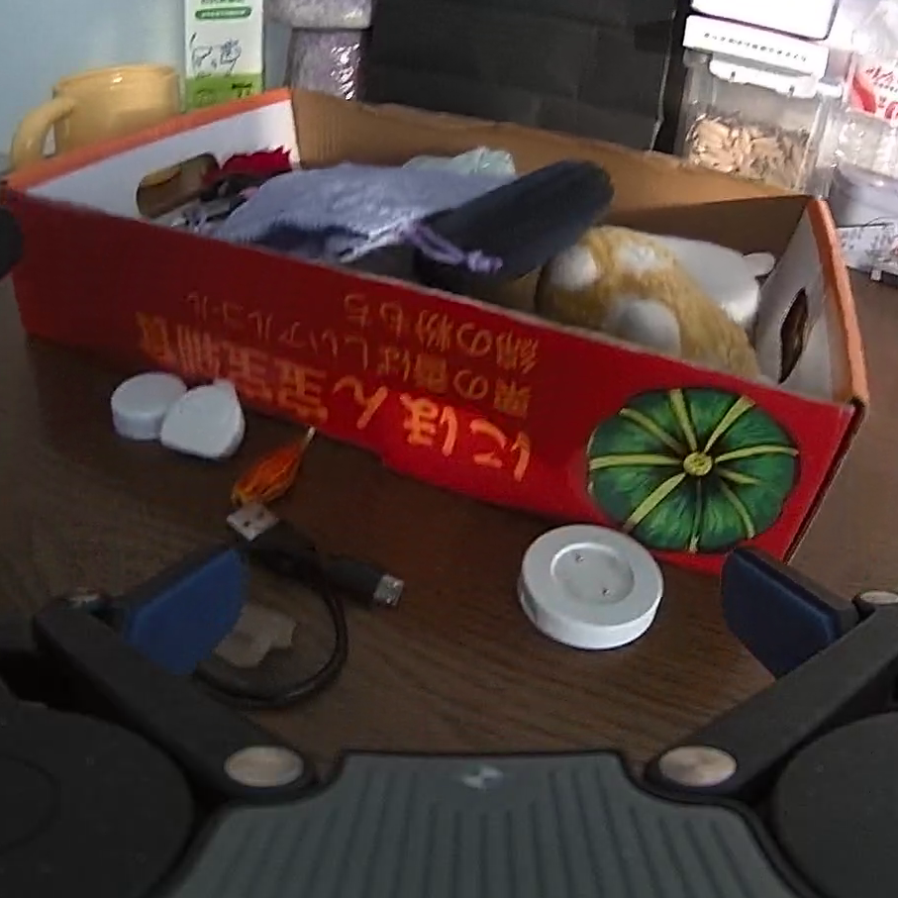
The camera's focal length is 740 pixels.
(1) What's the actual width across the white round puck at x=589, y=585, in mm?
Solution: 40 mm
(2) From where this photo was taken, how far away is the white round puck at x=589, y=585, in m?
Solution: 0.200 m
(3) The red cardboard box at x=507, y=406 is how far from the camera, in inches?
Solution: 8.3 in
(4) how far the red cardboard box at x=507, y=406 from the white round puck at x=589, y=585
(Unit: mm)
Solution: 56 mm
